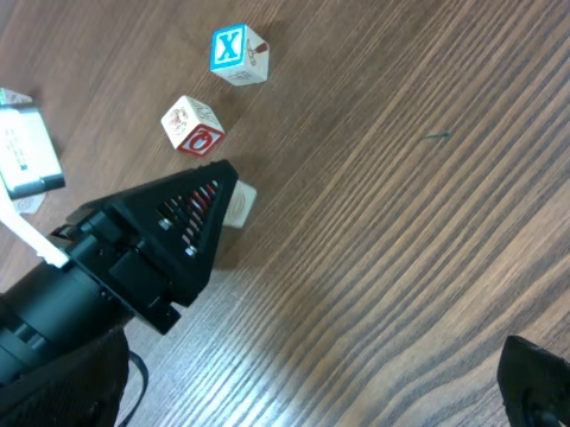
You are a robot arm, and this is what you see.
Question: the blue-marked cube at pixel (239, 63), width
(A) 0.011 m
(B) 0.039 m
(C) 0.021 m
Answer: B

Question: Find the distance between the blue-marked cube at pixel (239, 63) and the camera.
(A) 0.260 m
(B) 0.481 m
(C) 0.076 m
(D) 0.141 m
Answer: A

